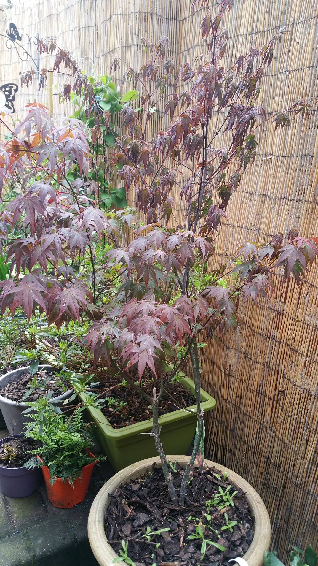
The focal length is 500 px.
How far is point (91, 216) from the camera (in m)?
0.968
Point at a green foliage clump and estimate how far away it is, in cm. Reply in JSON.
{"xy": [60, 443], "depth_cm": 128.8}
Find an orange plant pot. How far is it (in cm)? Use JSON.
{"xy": [66, 489], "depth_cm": 132.0}
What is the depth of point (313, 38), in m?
1.099
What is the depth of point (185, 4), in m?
1.517
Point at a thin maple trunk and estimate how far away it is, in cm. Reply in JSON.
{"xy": [199, 420], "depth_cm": 115.2}
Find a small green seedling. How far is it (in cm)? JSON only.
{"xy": [204, 541], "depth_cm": 104.1}
